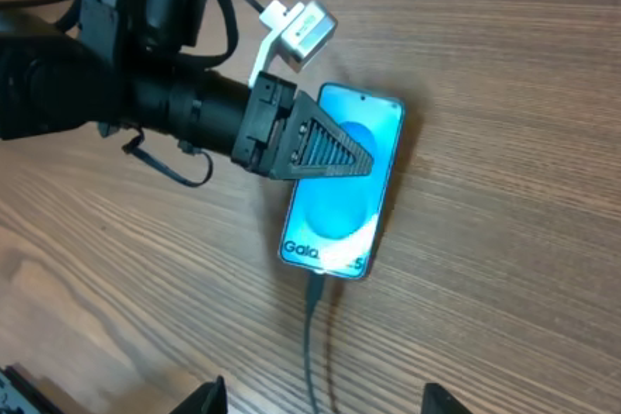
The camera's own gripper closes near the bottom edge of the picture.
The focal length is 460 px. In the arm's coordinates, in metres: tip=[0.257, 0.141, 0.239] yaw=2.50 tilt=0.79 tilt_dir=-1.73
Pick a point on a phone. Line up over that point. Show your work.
Phone: pixel (331, 228)
Where the gripper would land: (477, 372)
Offset right in the picture ≈ -0.096 m
Offset up in the picture ≈ 0.105 m
Picture right, in the arm's axes = (cos(yaw), sin(yaw)) = (cos(2.50), sin(2.50)) = (-0.801, 0.598)
Picture up, in the arm's axes = (-sin(yaw), cos(yaw)) = (-0.598, -0.801)
Move = offset right * picture right + offset up * picture up = -0.096 * (-0.801, 0.598) + 0.105 * (-0.598, -0.801) = (0.014, -0.142) m
New position = tip + move = (0.257, 0.141) + (0.014, -0.142) = (0.271, -0.001) m
Distance to move = sqrt(0.014^2 + (-0.142)^2) = 0.143 m
Lined up already (within 0.02 m)? 0.143 >= 0.02, so no
